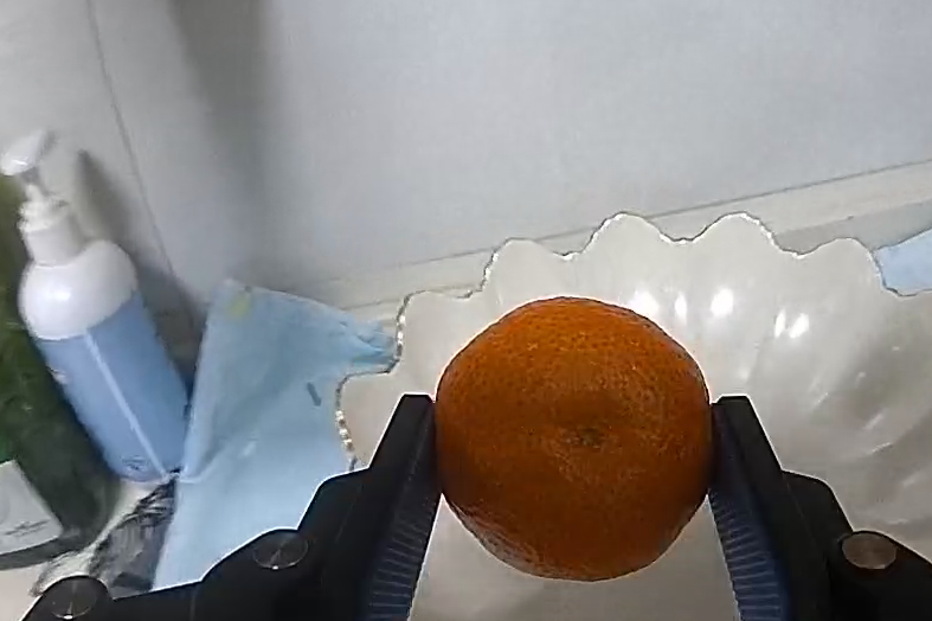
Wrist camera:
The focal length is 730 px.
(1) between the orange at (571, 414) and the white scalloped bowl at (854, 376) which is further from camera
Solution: the white scalloped bowl
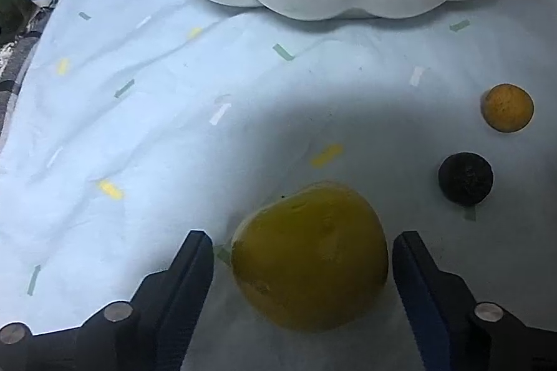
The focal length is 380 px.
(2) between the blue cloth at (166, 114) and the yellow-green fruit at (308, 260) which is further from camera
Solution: the blue cloth
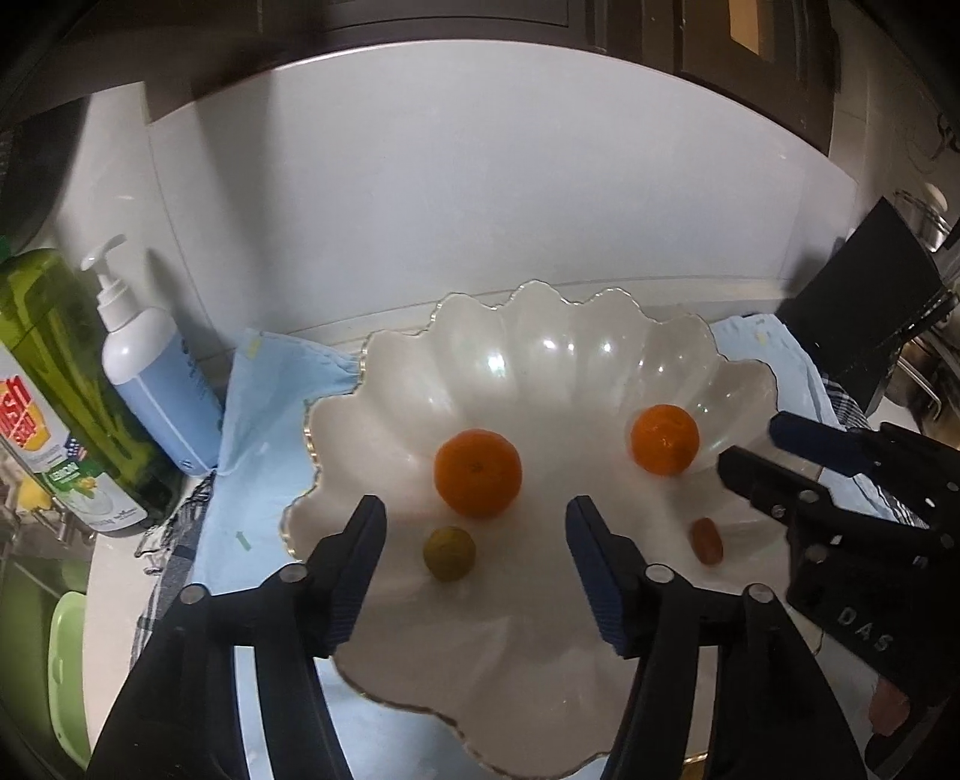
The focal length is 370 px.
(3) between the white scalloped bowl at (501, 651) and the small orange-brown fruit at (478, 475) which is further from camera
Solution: the small orange-brown fruit
